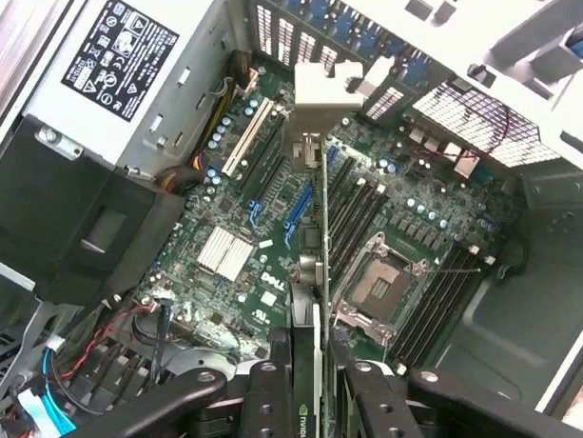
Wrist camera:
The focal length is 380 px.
camera range to the spot at [388, 61] ... 27.9 centimetres
estimated depth of the gpu located at [314, 275] ... 15.3 centimetres
the spot at [354, 277] depth (from camera) ... 38.8 centimetres
the gpu located at [314, 275]–the CPU socket located at [377, 281] distance ... 25.3 centimetres
3D dist the spot at [139, 185] to the spot at [192, 344] ... 20.0 centimetres
